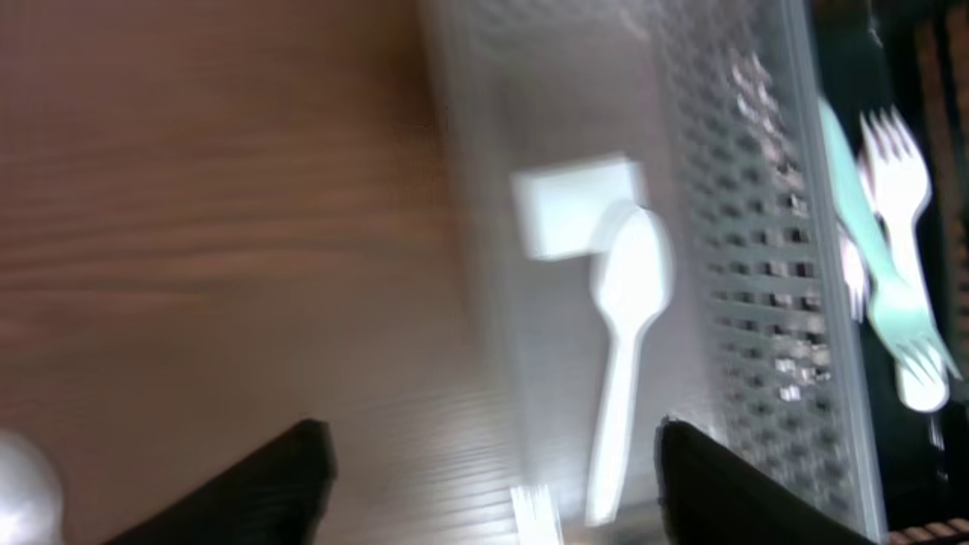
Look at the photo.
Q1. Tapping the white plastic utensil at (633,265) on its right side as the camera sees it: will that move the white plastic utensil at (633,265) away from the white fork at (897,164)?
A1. yes

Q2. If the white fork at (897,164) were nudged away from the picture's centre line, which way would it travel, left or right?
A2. right

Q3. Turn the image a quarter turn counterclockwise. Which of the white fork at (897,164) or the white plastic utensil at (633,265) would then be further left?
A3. the white fork

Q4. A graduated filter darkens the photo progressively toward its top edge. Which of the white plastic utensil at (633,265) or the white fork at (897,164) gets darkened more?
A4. the white fork

